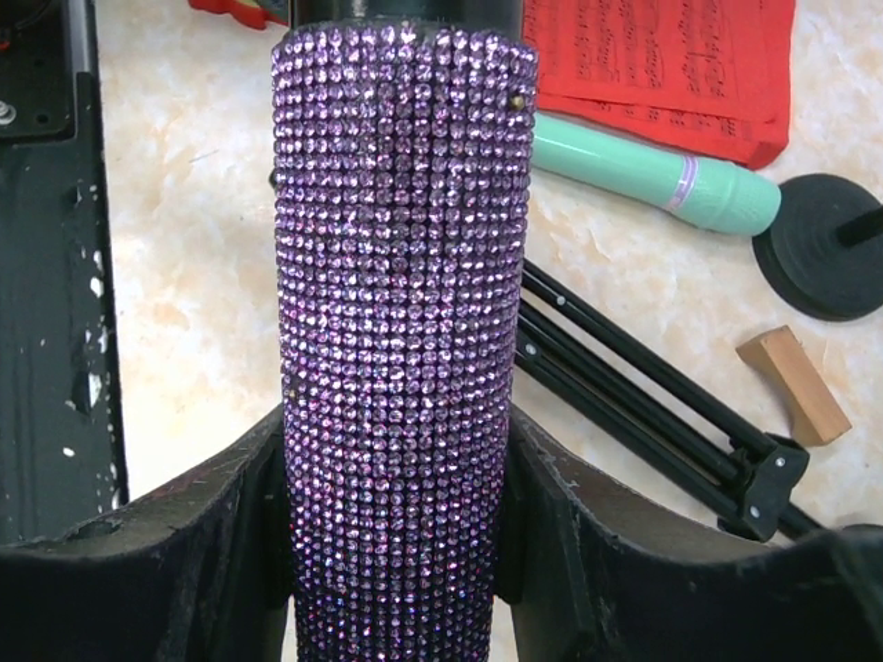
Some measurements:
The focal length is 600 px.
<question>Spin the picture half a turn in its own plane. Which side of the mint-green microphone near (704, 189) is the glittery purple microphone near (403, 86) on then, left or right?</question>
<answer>right</answer>
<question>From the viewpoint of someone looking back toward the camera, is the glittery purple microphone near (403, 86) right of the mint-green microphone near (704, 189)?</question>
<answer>yes</answer>
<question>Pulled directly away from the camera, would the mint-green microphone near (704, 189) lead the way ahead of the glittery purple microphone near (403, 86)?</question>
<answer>yes</answer>
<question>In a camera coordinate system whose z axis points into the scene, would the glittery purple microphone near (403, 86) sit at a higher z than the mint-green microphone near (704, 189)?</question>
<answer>no</answer>
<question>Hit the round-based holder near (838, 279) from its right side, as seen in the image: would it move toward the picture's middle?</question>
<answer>yes</answer>
